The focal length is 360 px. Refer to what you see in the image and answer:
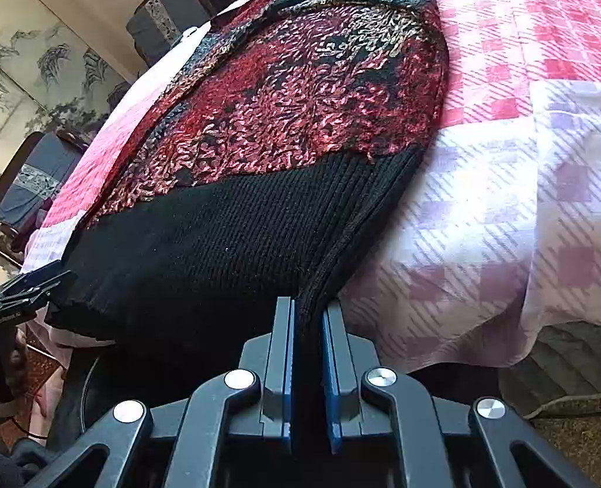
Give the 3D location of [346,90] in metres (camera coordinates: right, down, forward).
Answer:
(0.026, -0.087, 0.191)

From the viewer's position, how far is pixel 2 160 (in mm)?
1539

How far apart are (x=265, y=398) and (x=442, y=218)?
0.278 feet

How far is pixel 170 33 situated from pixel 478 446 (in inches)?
79.54

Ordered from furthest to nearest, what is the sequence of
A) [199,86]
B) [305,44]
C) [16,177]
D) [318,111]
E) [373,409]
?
[16,177], [199,86], [305,44], [318,111], [373,409]

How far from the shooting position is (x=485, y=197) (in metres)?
0.113

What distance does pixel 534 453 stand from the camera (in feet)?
0.173

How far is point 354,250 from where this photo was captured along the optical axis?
13.0cm

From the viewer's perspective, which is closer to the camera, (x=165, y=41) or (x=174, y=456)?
(x=174, y=456)

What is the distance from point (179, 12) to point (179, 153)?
1.660 meters

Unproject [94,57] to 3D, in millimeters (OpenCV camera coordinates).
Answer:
(-1322, -1158, 1784)

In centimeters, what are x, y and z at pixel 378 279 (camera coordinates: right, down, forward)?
(2.8, 1.3, 13.0)

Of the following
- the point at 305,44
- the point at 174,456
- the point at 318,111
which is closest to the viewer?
the point at 174,456

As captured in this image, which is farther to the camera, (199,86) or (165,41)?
(165,41)

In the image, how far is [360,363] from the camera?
0.092 m

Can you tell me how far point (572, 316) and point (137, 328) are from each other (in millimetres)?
236

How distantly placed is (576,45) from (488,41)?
5.8 centimetres

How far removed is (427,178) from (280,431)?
10.5 centimetres

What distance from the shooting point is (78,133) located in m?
1.841

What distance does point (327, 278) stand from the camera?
0.127m

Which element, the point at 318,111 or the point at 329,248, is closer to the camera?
the point at 329,248

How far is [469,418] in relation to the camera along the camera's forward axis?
6.9cm

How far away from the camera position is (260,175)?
0.657 feet
